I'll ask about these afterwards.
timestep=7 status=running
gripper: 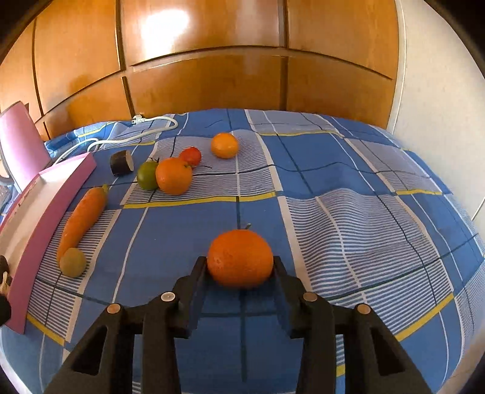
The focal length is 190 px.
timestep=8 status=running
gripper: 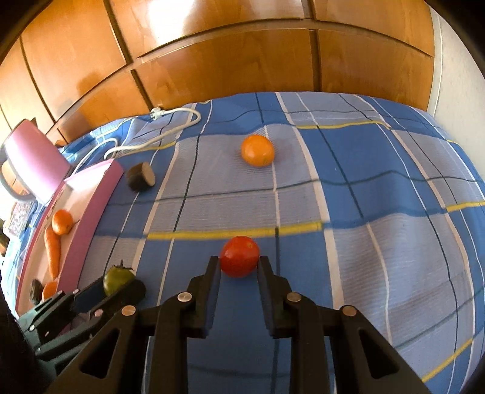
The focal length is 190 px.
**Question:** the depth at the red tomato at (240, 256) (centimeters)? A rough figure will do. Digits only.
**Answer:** 11

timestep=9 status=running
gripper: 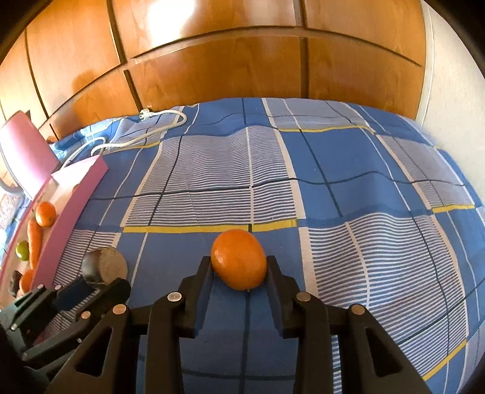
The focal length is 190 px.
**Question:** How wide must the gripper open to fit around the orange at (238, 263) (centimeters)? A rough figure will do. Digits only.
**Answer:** 3

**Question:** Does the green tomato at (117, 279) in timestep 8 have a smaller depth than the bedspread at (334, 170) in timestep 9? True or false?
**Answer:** true

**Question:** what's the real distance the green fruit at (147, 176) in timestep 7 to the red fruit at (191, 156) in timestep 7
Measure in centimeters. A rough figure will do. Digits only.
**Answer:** 6

